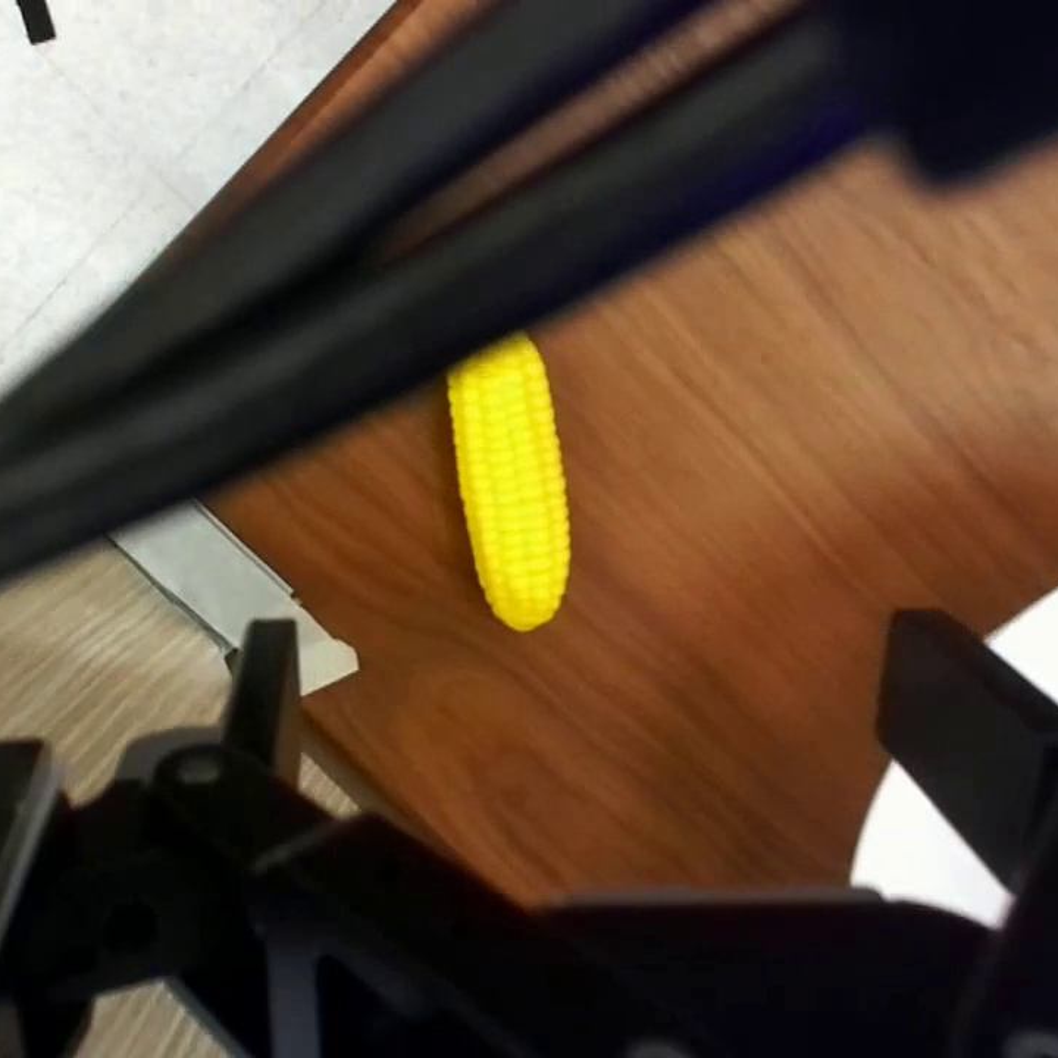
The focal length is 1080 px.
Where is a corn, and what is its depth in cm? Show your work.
Location: (509, 465)
Opposite edges: (462, 492), (563, 475)
Size in the image = √((563 - 462)² + (492 - 475)²) = 102 px
True size ≈ 2.8 cm
Distance = focal length · true size / size in the image = 1080 · 2.8 / 102 = 29.6 cm
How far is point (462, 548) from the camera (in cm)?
33.2
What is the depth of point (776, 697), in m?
0.338
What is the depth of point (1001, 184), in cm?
30.6
